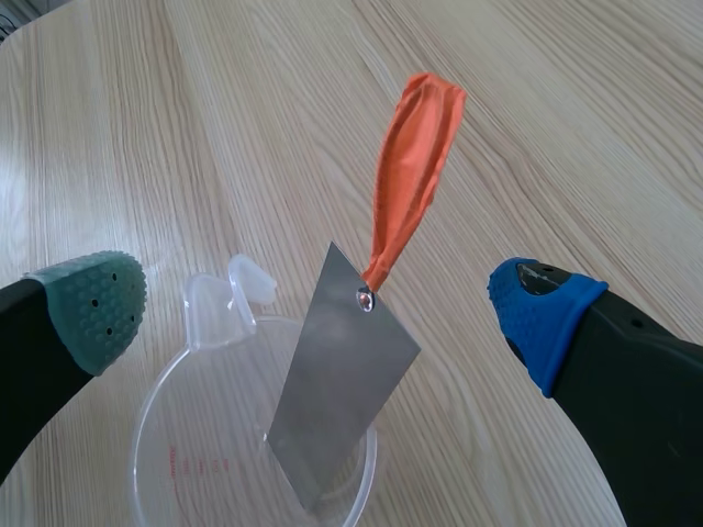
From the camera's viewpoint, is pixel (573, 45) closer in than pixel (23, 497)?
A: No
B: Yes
A

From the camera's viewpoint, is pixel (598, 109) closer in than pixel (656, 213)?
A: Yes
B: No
B

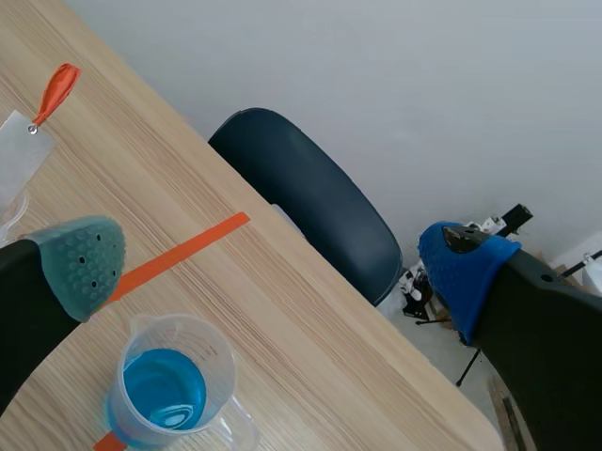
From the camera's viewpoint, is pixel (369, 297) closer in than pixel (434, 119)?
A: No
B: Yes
B

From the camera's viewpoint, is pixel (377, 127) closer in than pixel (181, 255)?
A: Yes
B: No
B

